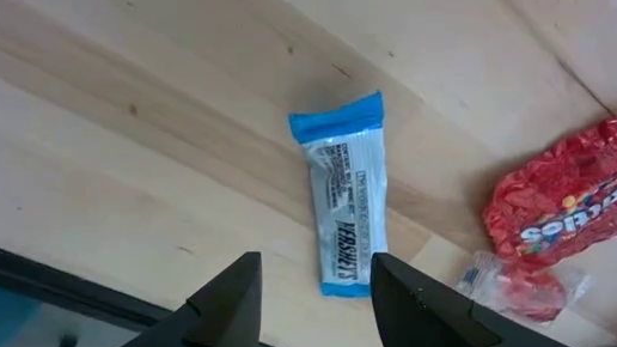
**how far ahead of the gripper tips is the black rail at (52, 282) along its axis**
About 50mm

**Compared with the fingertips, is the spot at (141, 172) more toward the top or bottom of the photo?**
Top

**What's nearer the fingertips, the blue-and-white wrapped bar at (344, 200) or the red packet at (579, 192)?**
The blue-and-white wrapped bar

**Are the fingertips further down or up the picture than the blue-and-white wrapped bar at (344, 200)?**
Down

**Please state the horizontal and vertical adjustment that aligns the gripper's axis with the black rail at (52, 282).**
114mm left and 34mm down

